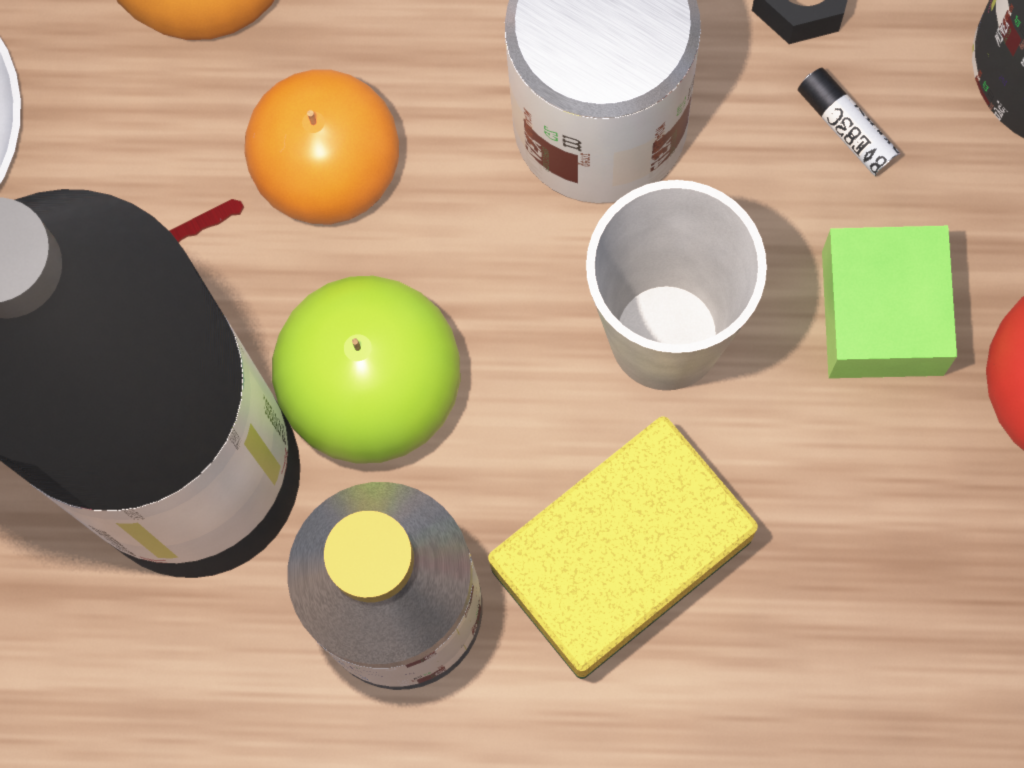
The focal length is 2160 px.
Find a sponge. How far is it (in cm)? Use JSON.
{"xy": [622, 547], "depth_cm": 84.3}
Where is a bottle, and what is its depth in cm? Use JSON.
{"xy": [386, 585], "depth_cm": 73.7}
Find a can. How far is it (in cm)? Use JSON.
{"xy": [601, 90], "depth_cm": 80.6}
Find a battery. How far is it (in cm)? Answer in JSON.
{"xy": [848, 121], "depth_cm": 90.1}
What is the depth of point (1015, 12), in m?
0.83
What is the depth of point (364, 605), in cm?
75.4
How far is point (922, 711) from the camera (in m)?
0.86
